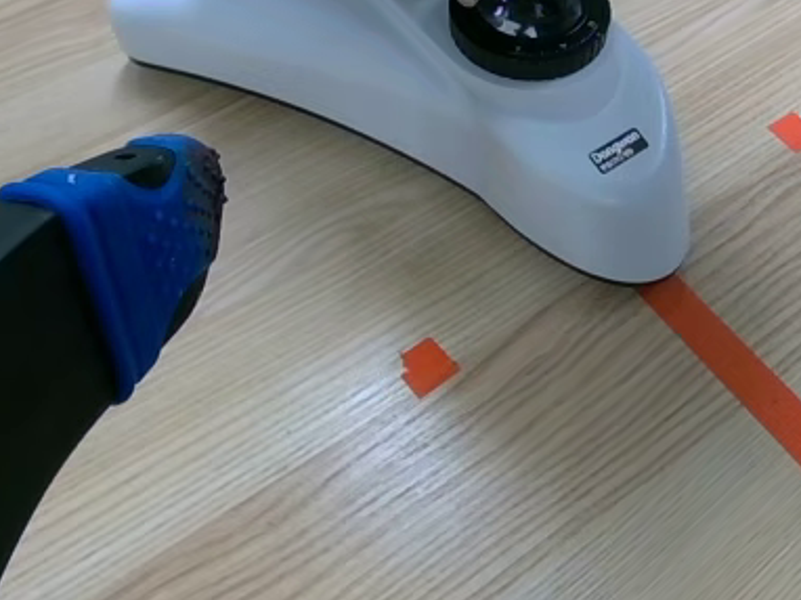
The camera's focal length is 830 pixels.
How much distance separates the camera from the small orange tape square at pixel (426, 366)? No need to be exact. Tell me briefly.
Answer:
32 centimeters or so.
